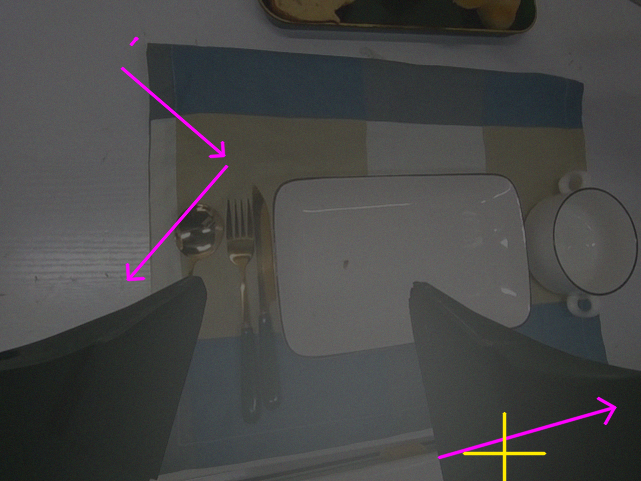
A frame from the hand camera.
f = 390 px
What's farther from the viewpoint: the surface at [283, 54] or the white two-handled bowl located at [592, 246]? white two-handled bowl located at [592, 246]
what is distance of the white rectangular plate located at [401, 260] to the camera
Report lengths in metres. 0.379
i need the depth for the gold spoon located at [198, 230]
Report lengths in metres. 0.328
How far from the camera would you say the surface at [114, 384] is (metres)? 0.083
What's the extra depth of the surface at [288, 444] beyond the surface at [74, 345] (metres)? 0.263
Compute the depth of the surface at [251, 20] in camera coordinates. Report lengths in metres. 0.376
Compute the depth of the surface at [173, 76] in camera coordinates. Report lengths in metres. 0.341
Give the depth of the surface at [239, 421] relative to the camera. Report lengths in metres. 0.335
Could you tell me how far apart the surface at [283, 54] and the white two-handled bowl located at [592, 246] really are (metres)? 0.384
